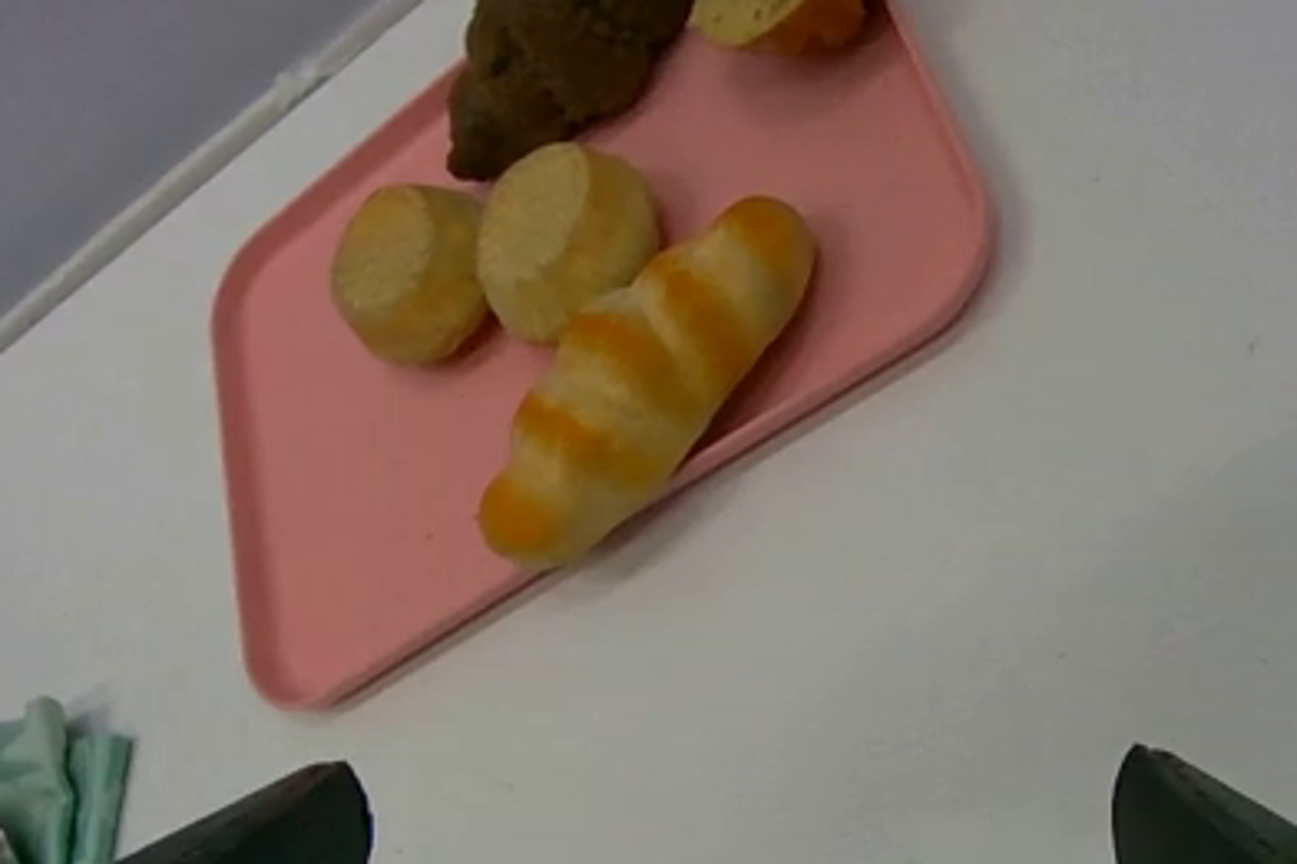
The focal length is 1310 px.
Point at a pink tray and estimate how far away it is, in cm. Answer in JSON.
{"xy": [362, 458], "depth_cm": 48.1}
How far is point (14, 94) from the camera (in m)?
0.58
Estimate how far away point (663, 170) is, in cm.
43.8
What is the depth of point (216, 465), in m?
0.53
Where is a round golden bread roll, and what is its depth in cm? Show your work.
Position in the image: (567, 233)
Edges: (483, 292), (634, 174)
Size in pixels = sqrt((634 - 483)^2 + (292 - 174)^2) = 192 px
Actual size: about 6.0 cm
Depth = focal length * actual size / size in pixels = 1310 * 6.0 / 192 = 40.9 cm
